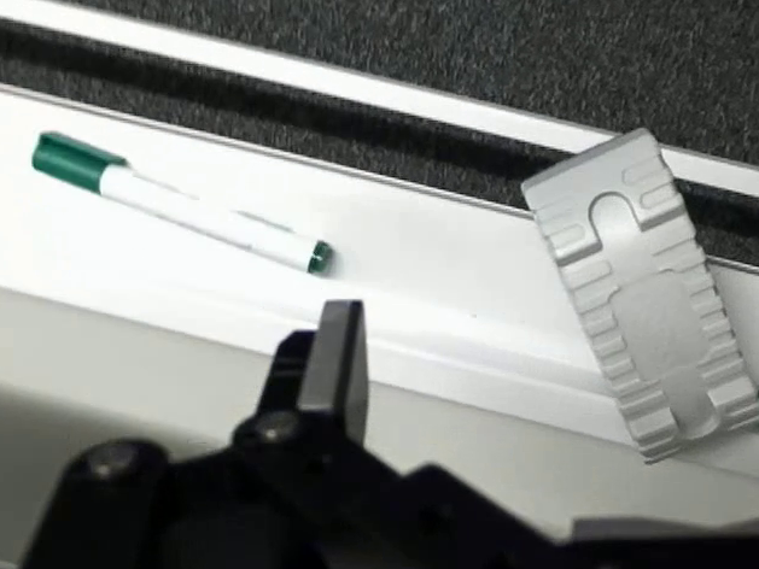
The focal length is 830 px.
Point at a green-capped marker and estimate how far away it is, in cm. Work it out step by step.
Pixel: (187, 215)
Edges: (36, 147), (331, 261)
Apparent span = sqrt((331 - 36)^2 + (261 - 147)^2) = 316 px
Actual span: about 13.6 cm
Distance from the camera = focal length * actual span / apparent span = 830 * 13.6 / 316 = 35.7 cm
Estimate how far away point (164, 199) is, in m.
0.360
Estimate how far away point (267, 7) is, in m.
1.003
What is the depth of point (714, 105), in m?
1.004
